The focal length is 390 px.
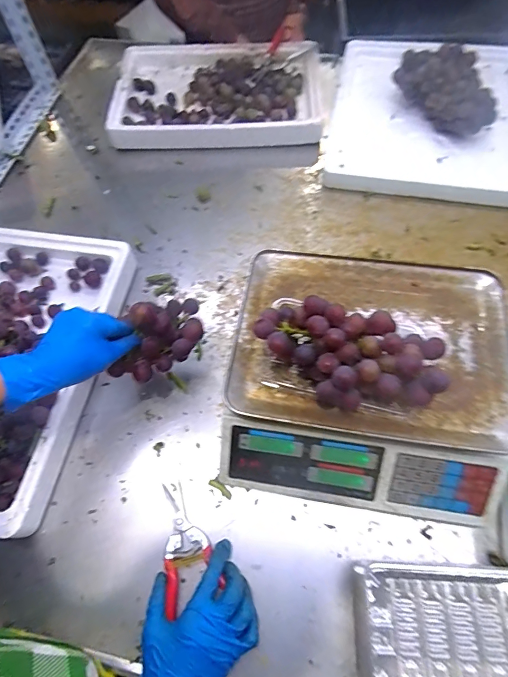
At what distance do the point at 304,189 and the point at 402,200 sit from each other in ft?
0.619

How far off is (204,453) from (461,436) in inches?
12.63

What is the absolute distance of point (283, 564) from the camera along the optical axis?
1.541 ft

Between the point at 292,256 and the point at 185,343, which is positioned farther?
the point at 292,256

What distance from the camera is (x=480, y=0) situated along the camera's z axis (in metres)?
1.267

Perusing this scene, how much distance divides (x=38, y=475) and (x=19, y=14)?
1.061 meters

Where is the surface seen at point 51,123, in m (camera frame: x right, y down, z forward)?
(-0.497, -0.527, 0.950)

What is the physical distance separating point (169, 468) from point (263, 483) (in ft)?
0.430

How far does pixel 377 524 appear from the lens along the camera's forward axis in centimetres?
48.7

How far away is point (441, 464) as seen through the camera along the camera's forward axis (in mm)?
444

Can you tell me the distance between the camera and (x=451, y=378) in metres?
0.463

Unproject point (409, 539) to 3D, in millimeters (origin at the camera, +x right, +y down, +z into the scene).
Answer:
(192, 248, 478)

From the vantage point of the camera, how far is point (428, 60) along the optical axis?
768 millimetres

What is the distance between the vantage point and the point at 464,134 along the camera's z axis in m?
0.779

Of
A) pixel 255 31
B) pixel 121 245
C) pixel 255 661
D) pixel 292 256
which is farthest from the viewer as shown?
pixel 255 31

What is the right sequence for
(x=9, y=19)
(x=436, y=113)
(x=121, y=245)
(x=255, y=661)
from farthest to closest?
1. (x=9, y=19)
2. (x=436, y=113)
3. (x=121, y=245)
4. (x=255, y=661)

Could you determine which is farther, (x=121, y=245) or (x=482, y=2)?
(x=482, y=2)

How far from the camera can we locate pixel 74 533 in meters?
0.497

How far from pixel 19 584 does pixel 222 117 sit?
0.907 m

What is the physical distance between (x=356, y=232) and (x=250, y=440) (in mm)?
444

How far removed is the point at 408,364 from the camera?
381 mm

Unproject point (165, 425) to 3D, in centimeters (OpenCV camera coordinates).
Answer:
(-12.8, 12.5, 55.5)

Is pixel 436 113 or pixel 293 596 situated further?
pixel 436 113
